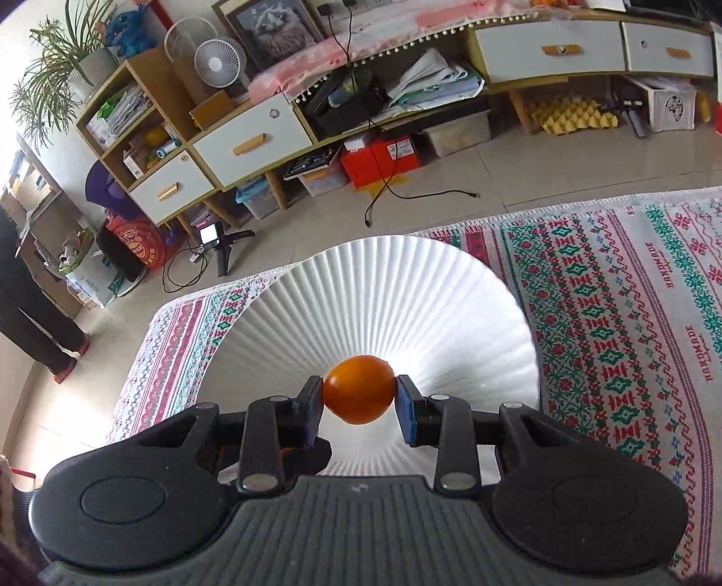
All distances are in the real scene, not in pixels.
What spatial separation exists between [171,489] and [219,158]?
3.669 ft

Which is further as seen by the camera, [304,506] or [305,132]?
[305,132]

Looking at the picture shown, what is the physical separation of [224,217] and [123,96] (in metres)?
0.62

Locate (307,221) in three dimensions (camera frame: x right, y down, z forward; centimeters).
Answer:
(-16.2, -27.1, 103.8)

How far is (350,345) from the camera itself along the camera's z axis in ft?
0.72

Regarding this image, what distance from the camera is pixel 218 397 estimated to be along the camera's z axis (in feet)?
0.69

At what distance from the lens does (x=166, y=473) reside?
52 millimetres

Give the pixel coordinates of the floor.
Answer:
(68,406)

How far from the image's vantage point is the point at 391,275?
212mm

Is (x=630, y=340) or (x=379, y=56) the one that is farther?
(x=379, y=56)

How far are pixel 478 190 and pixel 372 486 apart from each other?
0.87 meters

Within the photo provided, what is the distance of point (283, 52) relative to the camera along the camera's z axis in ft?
2.88

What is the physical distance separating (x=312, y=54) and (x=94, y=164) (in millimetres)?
1025

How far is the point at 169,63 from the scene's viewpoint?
0.80 metres

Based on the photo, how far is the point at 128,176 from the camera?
3.331 feet

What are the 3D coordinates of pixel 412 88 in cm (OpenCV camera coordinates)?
(14.8, -59.2, 76.7)

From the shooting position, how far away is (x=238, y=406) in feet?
0.69

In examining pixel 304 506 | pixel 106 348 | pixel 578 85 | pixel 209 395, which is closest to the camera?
pixel 304 506
